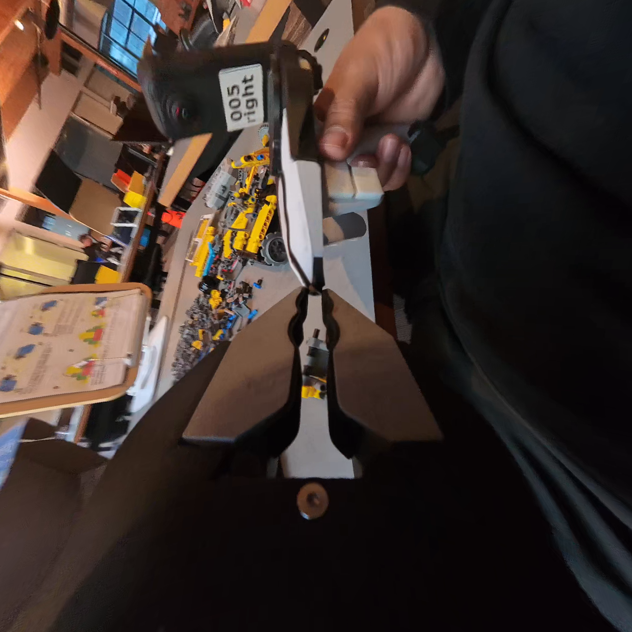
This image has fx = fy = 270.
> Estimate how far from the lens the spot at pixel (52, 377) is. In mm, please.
approximately 496 mm
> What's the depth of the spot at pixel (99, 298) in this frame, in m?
approximately 0.646 m
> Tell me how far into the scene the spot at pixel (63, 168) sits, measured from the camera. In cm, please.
approximately 160.5 cm
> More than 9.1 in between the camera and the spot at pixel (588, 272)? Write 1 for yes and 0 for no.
0
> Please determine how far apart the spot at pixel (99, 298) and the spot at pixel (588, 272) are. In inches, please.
approximately 32.8 in
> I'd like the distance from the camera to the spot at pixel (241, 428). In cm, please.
approximately 6.7 cm
